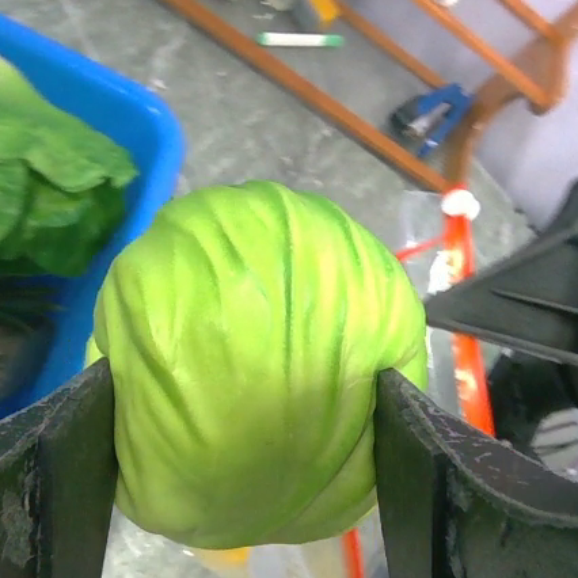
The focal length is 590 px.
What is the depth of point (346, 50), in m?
0.713
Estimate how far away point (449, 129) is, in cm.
71.7
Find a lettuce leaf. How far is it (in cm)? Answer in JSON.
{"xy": [7, 177], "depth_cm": 30.2}
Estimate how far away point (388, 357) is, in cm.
13.4
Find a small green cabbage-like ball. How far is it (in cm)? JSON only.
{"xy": [258, 311], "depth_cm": 12.1}
